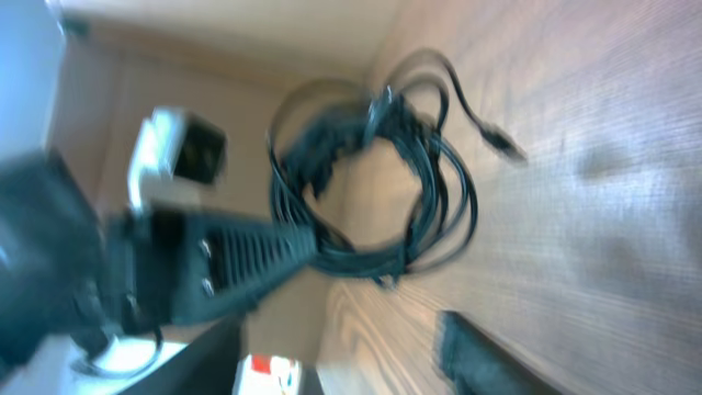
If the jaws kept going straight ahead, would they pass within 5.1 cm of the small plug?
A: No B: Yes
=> A
